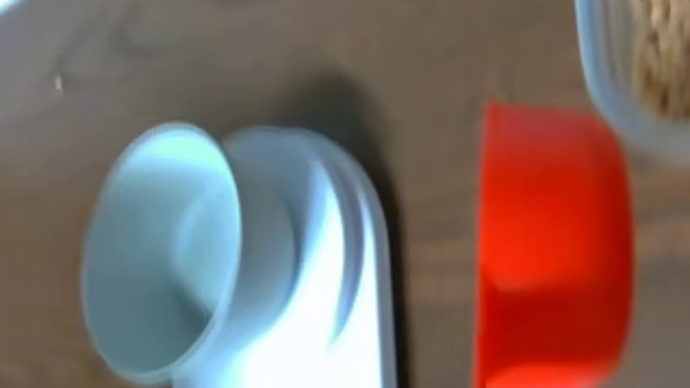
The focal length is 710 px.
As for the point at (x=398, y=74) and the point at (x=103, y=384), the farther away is the point at (x=103, y=384).
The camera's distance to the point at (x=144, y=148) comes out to 37.0 centimeters.
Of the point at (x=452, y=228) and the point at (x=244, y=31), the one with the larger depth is the point at (x=244, y=31).
